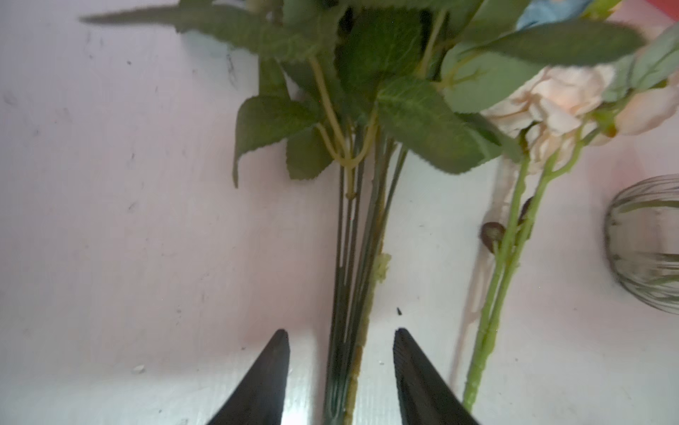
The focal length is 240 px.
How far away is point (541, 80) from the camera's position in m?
0.137

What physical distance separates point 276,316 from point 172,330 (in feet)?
0.148

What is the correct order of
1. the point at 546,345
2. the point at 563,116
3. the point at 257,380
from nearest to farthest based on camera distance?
the point at 257,380, the point at 563,116, the point at 546,345

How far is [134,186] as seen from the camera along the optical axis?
0.107m

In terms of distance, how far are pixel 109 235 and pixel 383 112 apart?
0.125m

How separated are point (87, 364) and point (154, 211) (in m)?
0.062

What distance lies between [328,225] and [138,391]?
106 mm

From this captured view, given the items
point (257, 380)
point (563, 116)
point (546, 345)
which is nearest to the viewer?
point (257, 380)

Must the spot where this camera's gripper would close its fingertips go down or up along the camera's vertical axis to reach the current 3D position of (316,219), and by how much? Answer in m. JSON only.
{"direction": "up", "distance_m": 0.046}

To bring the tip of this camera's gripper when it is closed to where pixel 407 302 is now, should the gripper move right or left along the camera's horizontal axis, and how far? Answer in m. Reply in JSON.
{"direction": "right", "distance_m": 0.040}

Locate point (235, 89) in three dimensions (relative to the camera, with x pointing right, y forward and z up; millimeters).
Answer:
(-56, 124, 58)

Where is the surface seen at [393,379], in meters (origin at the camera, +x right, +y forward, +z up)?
(0.030, 0.135, -0.091)

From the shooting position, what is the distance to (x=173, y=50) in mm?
117

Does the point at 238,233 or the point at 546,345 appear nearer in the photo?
the point at 238,233

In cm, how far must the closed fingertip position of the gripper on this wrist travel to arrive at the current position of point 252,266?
5.6

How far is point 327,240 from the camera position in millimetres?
132

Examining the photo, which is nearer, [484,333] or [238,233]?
[238,233]

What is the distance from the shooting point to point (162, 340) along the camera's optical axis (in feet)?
0.344

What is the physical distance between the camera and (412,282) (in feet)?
0.476

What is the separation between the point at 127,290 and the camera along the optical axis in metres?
0.103

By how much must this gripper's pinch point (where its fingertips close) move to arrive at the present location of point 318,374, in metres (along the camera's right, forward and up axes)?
(-0.011, 0.029, -0.029)

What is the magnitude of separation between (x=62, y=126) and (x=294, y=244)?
110mm

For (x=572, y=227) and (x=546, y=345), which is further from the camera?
(x=572, y=227)

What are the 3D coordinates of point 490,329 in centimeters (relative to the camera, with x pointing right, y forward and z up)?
(8.8, 14.0, -6.6)

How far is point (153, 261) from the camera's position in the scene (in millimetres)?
107

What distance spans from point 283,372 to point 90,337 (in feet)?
0.268

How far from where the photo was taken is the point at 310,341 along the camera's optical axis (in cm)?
12.4
